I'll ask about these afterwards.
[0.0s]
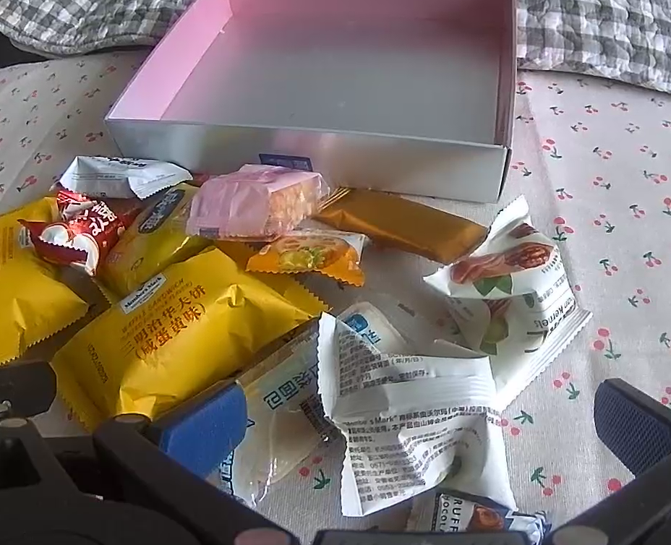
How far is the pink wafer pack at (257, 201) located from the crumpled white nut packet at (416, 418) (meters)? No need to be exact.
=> That's roughly 0.11m.
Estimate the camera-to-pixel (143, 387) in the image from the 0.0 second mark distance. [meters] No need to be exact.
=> Looks like 0.20m.
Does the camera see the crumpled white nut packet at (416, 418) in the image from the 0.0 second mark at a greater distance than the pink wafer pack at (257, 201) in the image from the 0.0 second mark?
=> No
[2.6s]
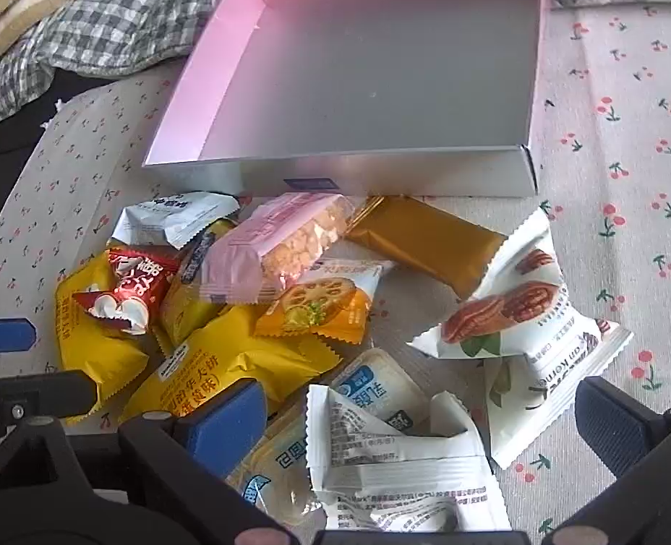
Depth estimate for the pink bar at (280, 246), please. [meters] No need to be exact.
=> That's 0.24m.
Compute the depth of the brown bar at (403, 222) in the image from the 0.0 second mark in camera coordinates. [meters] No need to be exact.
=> I'd say 0.28m.
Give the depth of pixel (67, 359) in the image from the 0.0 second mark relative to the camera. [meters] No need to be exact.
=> Looks like 0.23m.
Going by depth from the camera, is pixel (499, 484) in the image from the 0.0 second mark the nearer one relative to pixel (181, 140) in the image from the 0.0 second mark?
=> Yes
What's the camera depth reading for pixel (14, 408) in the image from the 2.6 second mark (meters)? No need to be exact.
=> Roughly 0.18m from the viewpoint.
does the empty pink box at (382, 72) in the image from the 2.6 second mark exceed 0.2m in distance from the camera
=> Yes
